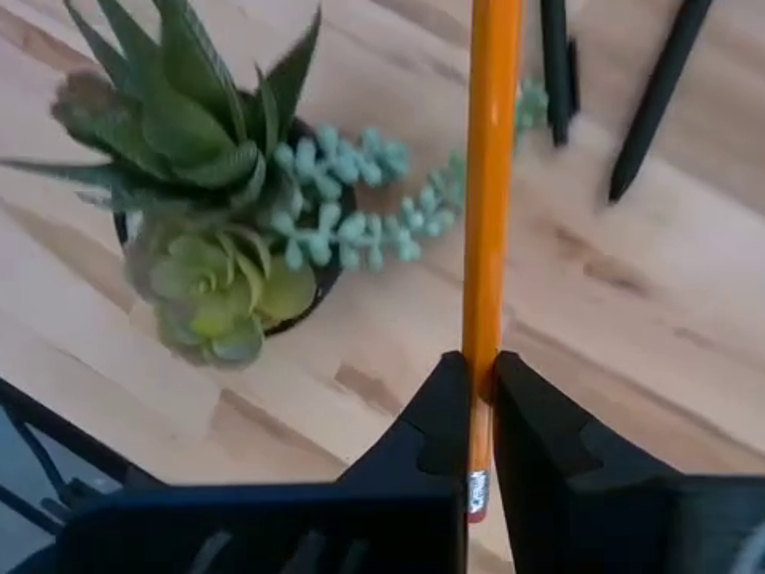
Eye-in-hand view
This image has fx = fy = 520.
What's the forward offset of the pencil at (678, 56) from the fingertips along the tool axis? approx. 120 mm
what's the side-to-side gap from the fingers to the pencil at (678, 56) right 82 mm
